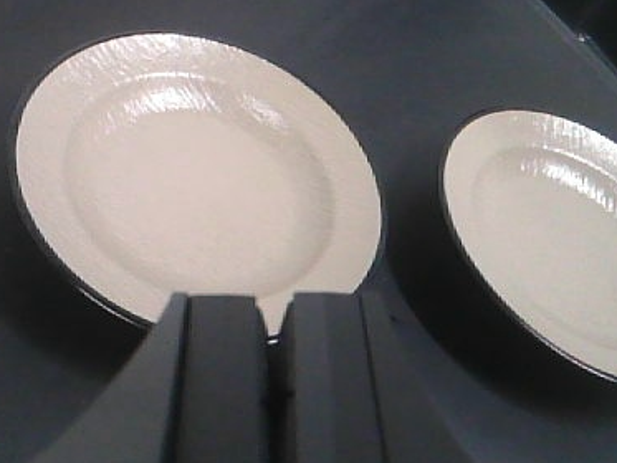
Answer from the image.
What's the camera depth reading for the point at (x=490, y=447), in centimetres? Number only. 48.6
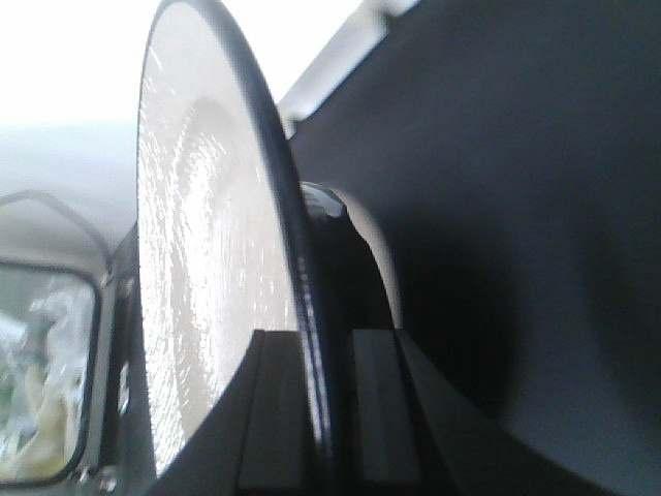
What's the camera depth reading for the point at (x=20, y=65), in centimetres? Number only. 73.4
